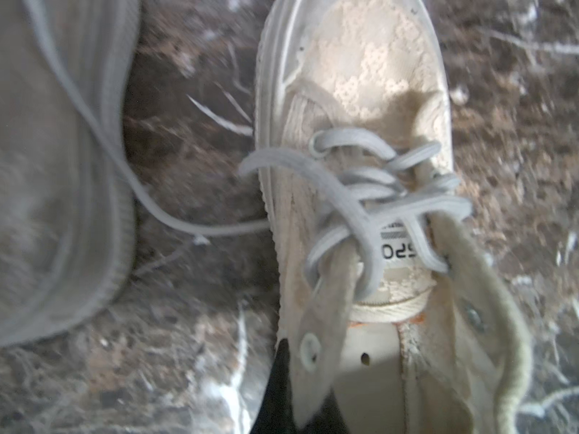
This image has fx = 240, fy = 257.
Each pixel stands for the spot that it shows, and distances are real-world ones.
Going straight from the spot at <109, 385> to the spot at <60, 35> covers 15.8 centimetres.
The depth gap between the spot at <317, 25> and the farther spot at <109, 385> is 2.7 centimetres.
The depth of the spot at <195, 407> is 13.6 centimetres.
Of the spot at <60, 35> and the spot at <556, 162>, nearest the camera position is the spot at <60, 35>.
